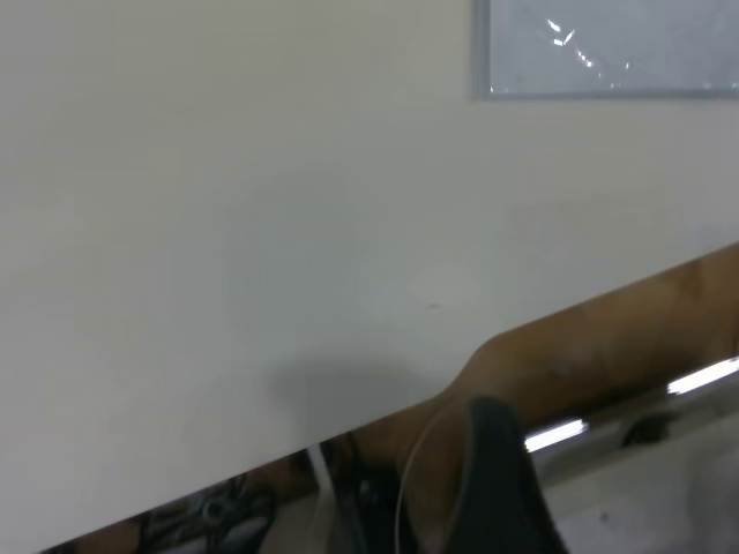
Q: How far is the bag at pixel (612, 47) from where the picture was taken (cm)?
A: 50.1 cm.
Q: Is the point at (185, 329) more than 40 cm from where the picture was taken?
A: Yes.
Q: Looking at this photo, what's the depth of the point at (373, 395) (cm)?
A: 48.3 cm.
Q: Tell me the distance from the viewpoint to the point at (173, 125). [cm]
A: 48.7 cm.
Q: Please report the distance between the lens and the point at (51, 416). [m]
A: 0.474 m.
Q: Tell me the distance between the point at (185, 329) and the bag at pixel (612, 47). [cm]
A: 35.6 cm.
